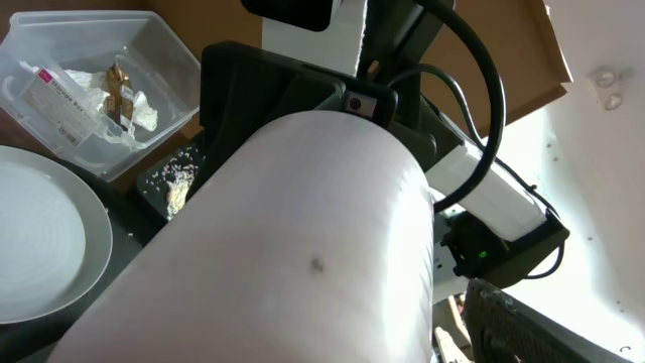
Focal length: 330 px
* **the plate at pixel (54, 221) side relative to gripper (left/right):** left
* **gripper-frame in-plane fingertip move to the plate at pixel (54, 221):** 0.303 m left, 0.128 m down
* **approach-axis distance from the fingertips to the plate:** 0.237 m
